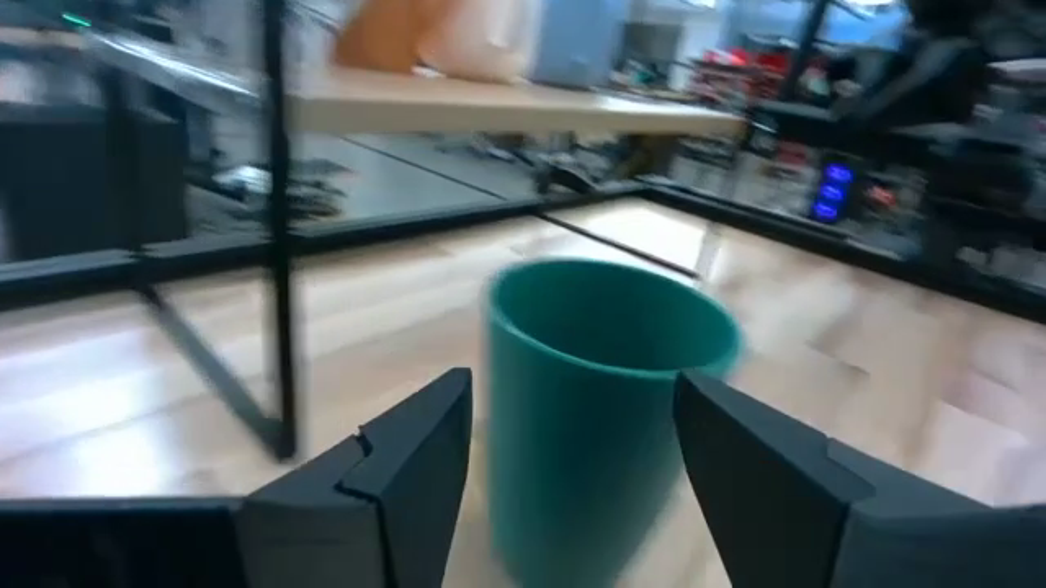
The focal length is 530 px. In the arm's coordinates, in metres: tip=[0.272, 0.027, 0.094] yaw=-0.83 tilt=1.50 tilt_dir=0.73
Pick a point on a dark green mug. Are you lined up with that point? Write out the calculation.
Dark green mug: pixel (605, 415)
Where the gripper would land if lowered vertically: below the picture
Offset right in the picture ≈ 0.013 m
Offset up in the picture ≈ 0.019 m
Picture right, in the arm's axes = (cos(yaw), sin(yaw)) = (cos(-0.83), sin(-0.83)) = (0.675, -0.738)
Picture up, in the arm's axes = (-sin(yaw), cos(yaw)) = (0.738, 0.675)
Move = offset right × picture right + offset up × picture up = 0.013 × (0.675, -0.738) + 0.019 × (0.738, 0.675) = (0.023, 0.003) m
New position = tip + move = (0.272, 0.027) + (0.023, 0.003) = (0.295, 0.030) m
Length of the move = √(0.023² + 0.003²) = 0.023 m
Lined up (within 0.02 m)? 0.023 ≥ 0.02, so no
